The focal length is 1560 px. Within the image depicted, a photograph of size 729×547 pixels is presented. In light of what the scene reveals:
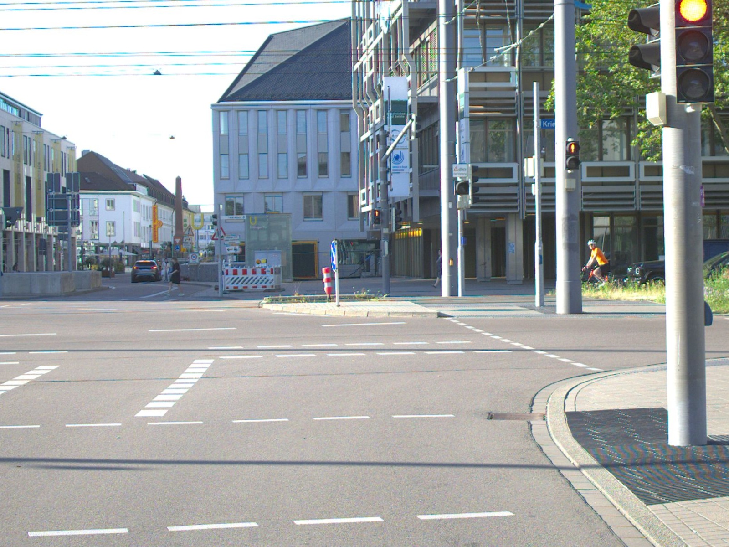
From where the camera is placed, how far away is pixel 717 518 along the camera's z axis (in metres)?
8.54

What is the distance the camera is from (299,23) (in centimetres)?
3714

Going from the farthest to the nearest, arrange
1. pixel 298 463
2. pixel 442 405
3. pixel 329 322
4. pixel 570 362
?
1. pixel 329 322
2. pixel 570 362
3. pixel 442 405
4. pixel 298 463

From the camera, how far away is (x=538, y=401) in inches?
587

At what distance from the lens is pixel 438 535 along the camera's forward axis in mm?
8146

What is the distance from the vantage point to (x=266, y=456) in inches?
436

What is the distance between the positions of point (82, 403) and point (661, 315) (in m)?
15.8

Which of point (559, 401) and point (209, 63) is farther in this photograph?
point (209, 63)

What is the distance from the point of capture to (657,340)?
23472mm

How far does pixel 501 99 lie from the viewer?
6620 centimetres

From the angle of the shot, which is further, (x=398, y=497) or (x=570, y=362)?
(x=570, y=362)

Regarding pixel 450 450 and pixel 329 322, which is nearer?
pixel 450 450

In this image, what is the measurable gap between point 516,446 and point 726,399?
3742 millimetres

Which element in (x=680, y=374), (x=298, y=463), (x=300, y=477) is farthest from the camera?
(x=680, y=374)

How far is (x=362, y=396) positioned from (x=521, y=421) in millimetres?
2389

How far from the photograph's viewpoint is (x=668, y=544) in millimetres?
8018

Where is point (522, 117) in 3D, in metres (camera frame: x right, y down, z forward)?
(6.79, -6.62, 66.83)

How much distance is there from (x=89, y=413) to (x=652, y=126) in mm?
50186

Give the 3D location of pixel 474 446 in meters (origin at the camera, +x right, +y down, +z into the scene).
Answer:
(0.83, 1.29, 11.75)

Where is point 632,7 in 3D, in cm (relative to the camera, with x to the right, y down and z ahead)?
(981, -967, 5700)

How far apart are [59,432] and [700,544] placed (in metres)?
6.23

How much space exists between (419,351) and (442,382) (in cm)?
468

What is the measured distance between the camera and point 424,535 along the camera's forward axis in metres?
8.14
